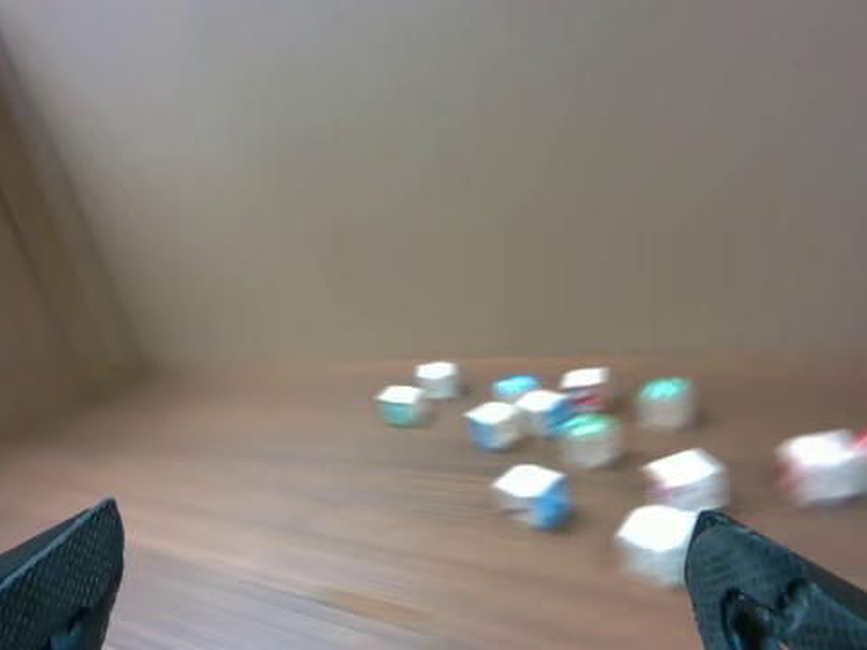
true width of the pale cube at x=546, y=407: 4.1 centimetres.
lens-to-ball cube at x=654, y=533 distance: 33.6 centimetres.
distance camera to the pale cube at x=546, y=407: 50.5 centimetres.
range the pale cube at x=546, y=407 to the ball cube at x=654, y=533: 17.7 centimetres.
